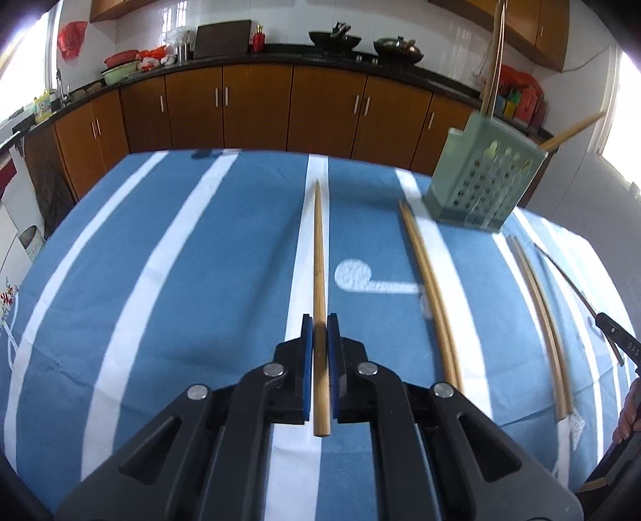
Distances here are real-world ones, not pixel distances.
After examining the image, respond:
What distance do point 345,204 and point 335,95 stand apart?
1115 millimetres

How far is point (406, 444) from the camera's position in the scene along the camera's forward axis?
0.148ft

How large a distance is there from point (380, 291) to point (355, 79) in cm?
123.3

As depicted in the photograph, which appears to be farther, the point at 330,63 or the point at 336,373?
the point at 330,63

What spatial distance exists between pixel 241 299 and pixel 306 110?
1.255m

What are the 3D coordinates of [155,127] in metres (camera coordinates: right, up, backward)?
(-1.022, 0.834, -1.102)

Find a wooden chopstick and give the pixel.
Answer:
[319,256]

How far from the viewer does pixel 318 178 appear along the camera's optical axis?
296 millimetres

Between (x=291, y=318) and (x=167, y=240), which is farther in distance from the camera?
(x=167, y=240)

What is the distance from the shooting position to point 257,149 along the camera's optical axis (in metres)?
1.291

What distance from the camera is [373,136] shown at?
48.12 inches

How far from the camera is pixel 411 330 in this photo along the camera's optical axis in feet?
0.560

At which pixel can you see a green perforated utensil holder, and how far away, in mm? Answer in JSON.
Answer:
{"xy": [478, 178], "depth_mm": 223}

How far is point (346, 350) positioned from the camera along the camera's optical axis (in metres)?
0.093

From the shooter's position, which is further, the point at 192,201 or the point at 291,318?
the point at 192,201

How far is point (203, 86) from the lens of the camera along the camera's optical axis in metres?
0.964

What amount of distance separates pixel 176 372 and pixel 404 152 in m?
1.481

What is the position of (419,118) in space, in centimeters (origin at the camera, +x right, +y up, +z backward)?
(55.1, 79.2, -111.4)

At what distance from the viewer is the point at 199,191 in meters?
0.251
